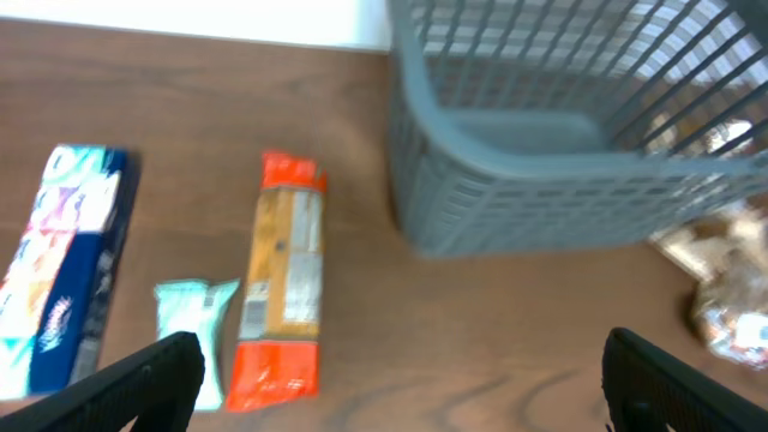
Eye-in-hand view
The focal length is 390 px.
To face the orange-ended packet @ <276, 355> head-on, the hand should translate 0.11 metres left and 0.23 metres down.
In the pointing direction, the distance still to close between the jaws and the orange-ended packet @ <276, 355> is 0.22 metres.
